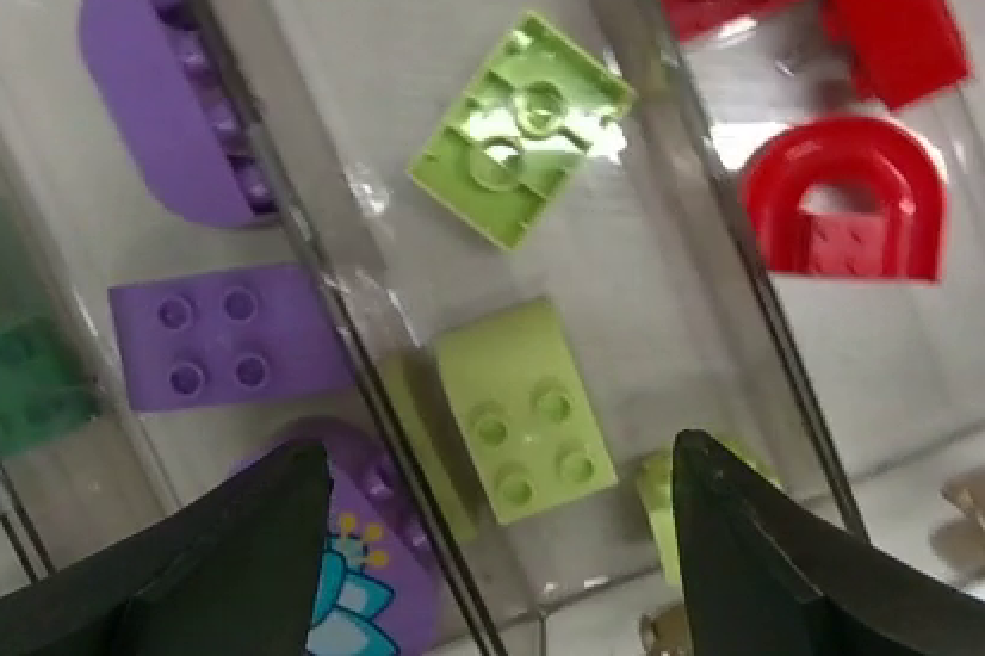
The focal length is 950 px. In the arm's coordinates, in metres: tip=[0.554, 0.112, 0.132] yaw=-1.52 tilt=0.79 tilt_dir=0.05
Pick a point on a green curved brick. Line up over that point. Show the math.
Green curved brick: pixel (513, 387)
Where the gripper would land: (509, 388)
Error right in the image ~ 0.001 m
Error up in the image ~ 0.000 m
Image right, in the arm's axes = (cos(yaw), sin(yaw)) = (cos(-1.52), sin(-1.52)) = (0.051, -0.999)
Image up, in the arm's axes = (-sin(yaw), cos(yaw)) = (0.999, 0.051)
Move = error right * image right + error up * image up = 0.001 * (0.051, -0.999) + 0.000 * (0.999, 0.051) = (0.000, -0.001) m
New position = tip + move = (0.554, 0.112) + (0.000, -0.001) = (0.554, 0.111) m
Distance to move = sqrt(0.000**2 + (-0.001)**2) = 0.001 m
Lined up already (within 0.02 m)? 0.001 < 0.02, so yes
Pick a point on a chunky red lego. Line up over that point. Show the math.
Chunky red lego: pixel (869, 158)
Where the gripper would land: (509, 388)
Error right in the image ~ 0.084 m
Error up in the image ~ 0.053 m
Image right, in the arm's axes = (cos(yaw), sin(yaw)) = (cos(-1.52), sin(-1.52)) = (0.051, -0.999)
Image up, in the arm's axes = (-sin(yaw), cos(yaw)) = (0.999, 0.051)
Move = error right * image right + error up * image up = 0.084 * (0.051, -0.999) + 0.053 * (0.999, 0.051) = (0.057, -0.081) m
New position = tip + move = (0.554, 0.112) + (0.057, -0.081) = (0.611, 0.031) m
Distance to move = sqrt(0.057**2 + (-0.081)**2) = 0.099 m
Lined up already (within 0.02 m)? 0.099 >= 0.02, so no
